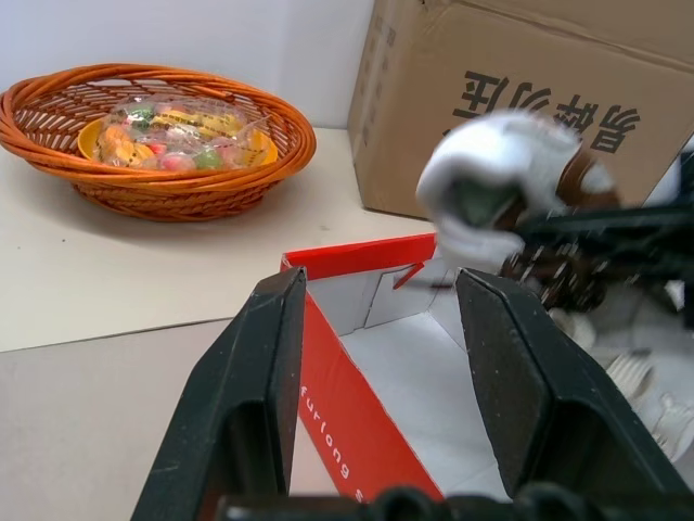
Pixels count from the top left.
> Can you tell if the surface at [254, 43] is more than 1000 millimeters away from the camera? Write 1 for yes and 0 for no.
0
> does the surface at [82, 335] exceed 100 millimeters in distance from the camera
Write 1 for yes and 0 for no.
1
> What is the distance between the camera and the surface at [193, 380] (mm)?
66 millimeters
> Work out how far the surface at [141, 143] is from the camera's viewpoint. Measure in mm.
371 millimeters
> How far does the surface at [408, 134] lie from the point of view of this shot (mm)?
433 millimeters
> need distance the surface at [408, 134] to the surface at [82, 335]
Measure in mm.
334 millimeters
> Where along the depth axis is the surface at [196, 369], counting from the camera (mm)?
67 millimeters
